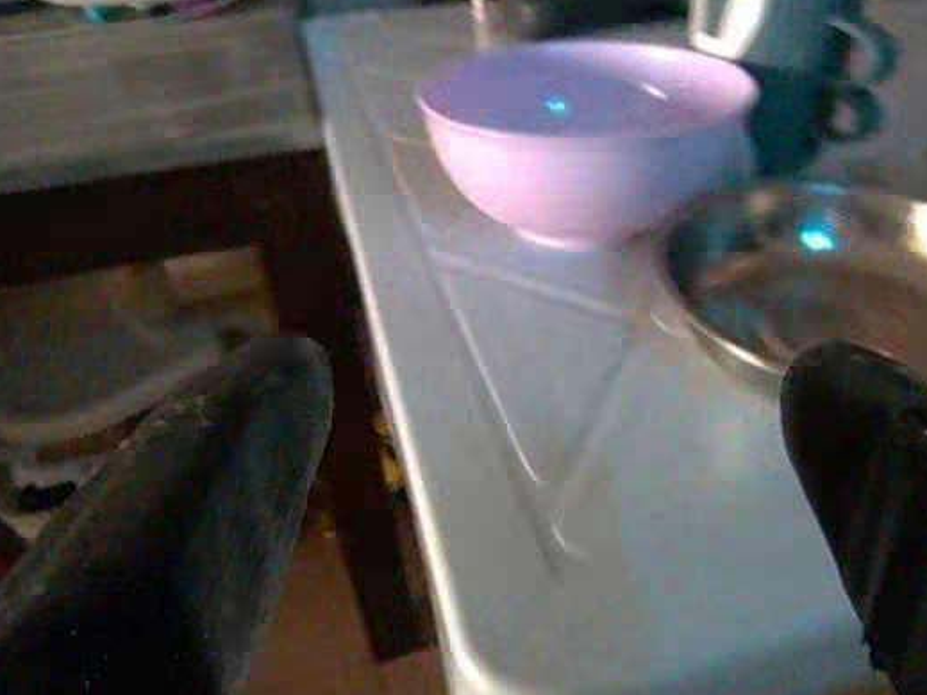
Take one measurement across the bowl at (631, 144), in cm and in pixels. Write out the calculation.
True span ≈ 12.8 cm
Edges: (433, 144), (742, 144)
Apparent span = 742 - 433 = 309 px
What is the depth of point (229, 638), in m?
0.07
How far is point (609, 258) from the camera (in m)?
0.32
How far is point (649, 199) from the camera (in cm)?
29.1
